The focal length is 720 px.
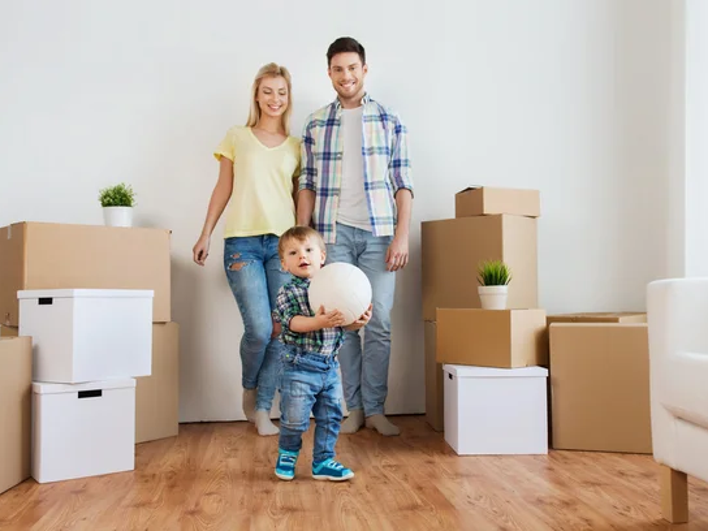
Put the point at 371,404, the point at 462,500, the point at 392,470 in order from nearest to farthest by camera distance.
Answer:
the point at 462,500
the point at 392,470
the point at 371,404

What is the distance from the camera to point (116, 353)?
2.23 meters

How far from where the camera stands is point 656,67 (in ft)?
10.8

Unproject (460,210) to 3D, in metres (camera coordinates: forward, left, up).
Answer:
(2.88, -0.42, 0.22)

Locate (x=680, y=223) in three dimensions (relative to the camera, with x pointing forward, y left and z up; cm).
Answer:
(318, -144, 19)

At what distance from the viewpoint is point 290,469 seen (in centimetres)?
205

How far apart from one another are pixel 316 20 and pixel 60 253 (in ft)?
4.88

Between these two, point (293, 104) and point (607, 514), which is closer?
point (607, 514)

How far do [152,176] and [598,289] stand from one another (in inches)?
79.4

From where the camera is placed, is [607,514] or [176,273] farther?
[176,273]

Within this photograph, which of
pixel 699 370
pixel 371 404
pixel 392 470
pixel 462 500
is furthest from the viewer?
pixel 371 404

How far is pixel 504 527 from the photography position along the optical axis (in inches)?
62.2

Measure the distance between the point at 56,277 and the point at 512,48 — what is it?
216 centimetres

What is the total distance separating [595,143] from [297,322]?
1929mm

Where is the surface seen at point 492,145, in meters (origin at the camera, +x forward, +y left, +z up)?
(3.23, -0.62, 0.54)

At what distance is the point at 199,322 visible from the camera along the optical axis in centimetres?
303

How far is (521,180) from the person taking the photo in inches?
128

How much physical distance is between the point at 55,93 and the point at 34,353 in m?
1.29

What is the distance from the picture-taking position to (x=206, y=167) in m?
3.05

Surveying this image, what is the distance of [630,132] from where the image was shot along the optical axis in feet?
10.8

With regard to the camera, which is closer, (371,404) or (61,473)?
(61,473)

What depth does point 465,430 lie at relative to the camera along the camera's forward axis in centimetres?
237

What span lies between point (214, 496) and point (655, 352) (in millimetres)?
1146
